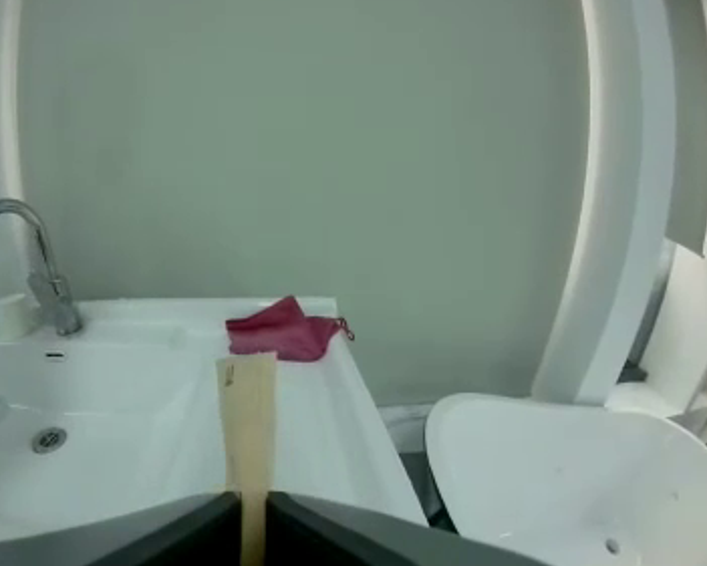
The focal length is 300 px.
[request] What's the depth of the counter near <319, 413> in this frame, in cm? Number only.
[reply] 32.3
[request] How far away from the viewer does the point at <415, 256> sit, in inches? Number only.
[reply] 31.3
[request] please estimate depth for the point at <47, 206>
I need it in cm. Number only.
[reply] 50.7
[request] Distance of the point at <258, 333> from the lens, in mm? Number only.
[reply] 485
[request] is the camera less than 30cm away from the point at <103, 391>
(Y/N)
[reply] N
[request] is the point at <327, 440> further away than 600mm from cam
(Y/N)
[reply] N
